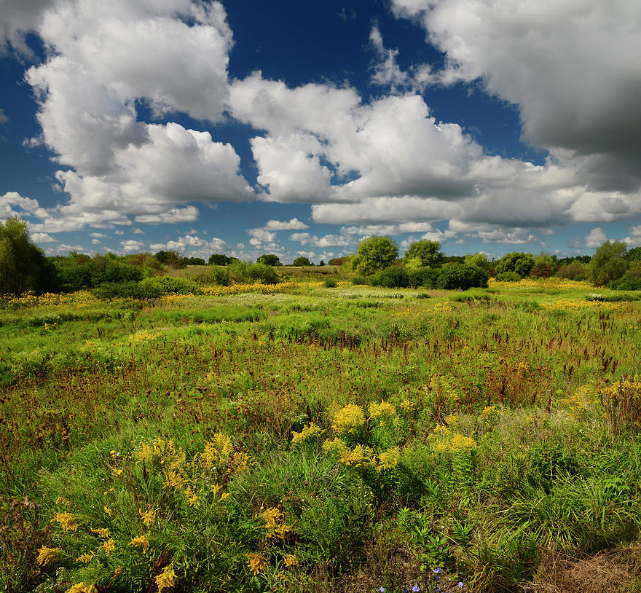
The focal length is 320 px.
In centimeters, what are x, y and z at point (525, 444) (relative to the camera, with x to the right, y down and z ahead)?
(214, 154, 329)

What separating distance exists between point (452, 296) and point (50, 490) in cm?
2168

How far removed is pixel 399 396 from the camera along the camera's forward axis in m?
4.85

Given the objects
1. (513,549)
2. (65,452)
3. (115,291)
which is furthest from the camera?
(115,291)

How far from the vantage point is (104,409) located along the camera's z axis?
5012mm

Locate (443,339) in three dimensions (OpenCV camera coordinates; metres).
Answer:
(3.37, 1.18, 8.72)

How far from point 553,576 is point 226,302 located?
19.8 meters

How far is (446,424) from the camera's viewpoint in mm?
4254

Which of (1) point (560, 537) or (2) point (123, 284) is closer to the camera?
(1) point (560, 537)

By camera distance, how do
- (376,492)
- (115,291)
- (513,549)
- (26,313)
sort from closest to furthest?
1. (513,549)
2. (376,492)
3. (26,313)
4. (115,291)

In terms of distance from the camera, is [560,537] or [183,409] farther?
[183,409]

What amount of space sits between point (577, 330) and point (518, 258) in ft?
209

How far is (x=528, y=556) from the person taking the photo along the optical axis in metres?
2.30

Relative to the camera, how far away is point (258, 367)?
6604mm

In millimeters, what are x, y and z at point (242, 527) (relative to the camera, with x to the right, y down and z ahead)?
(-592, 1763, 2427)

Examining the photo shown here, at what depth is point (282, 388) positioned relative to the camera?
5.34m

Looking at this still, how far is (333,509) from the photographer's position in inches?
98.5

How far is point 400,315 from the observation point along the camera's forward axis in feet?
41.5

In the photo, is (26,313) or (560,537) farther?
(26,313)

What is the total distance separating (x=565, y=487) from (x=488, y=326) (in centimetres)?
820

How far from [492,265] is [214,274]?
200 ft

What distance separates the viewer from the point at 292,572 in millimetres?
2276

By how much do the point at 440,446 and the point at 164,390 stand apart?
5.16 metres
